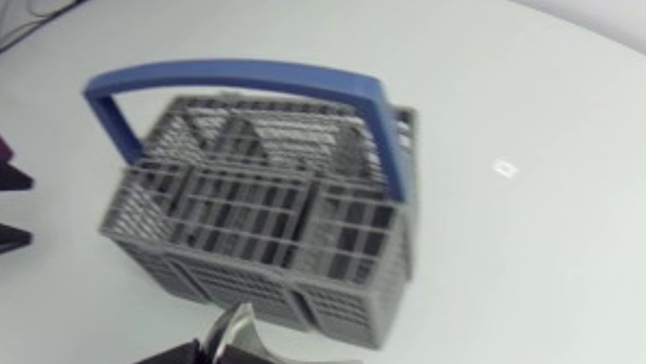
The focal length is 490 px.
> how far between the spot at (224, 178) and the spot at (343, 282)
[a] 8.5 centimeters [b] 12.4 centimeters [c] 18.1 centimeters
[b] 12.4 centimeters
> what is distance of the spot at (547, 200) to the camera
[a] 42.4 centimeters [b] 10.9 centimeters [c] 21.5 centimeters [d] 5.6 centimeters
[a] 42.4 centimeters
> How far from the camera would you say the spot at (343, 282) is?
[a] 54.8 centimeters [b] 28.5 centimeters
[b] 28.5 centimeters
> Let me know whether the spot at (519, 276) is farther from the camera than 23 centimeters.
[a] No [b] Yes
[b] Yes
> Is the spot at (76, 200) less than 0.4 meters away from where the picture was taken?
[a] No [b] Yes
[a] No
